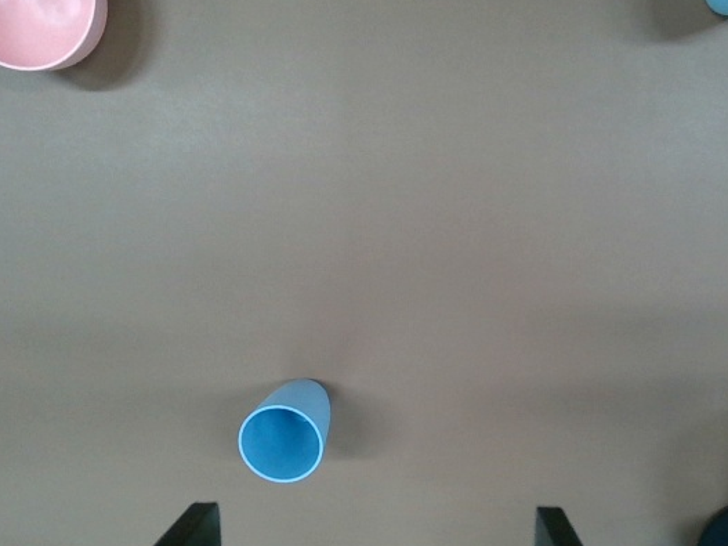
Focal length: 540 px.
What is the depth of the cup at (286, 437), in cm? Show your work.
True size ≈ 10.6 cm
Edge pixels: (254, 470), (328, 396)
Size in the image = √((328 - 254)² + (470 - 396)²) = 105 px
Depth = focal length · true size / size in the image = 540 · 10.6 / 105 = 54.5 cm
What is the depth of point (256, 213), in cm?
54.4
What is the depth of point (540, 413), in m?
0.594
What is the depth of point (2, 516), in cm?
63.3
